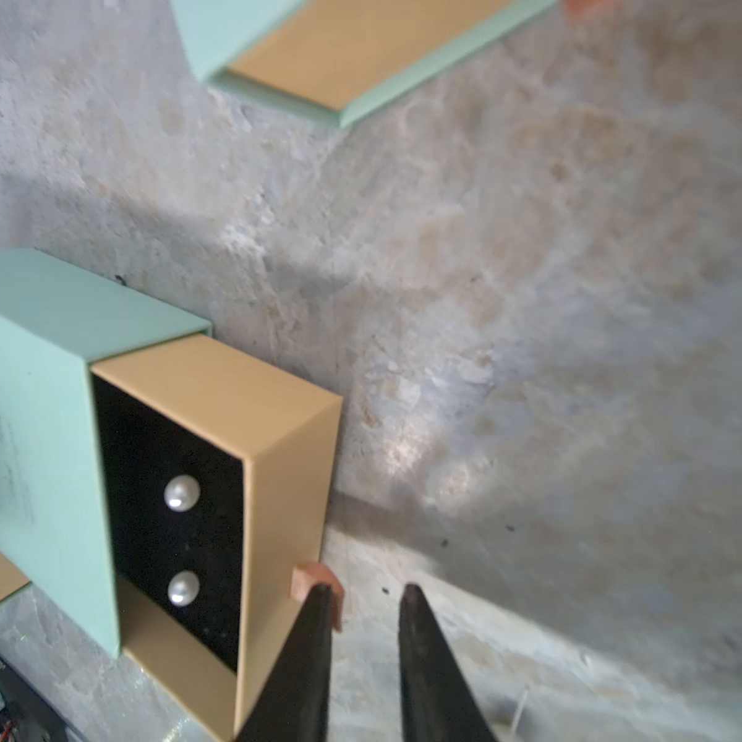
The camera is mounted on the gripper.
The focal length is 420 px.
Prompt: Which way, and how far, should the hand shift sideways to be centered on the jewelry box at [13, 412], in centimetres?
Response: Left by 9.7 cm.

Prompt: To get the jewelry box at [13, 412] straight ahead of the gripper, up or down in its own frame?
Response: Up.

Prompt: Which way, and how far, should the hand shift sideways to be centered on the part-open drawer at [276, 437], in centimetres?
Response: Left by 1.9 cm.

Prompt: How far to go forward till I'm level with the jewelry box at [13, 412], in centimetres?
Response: 3.2 cm.

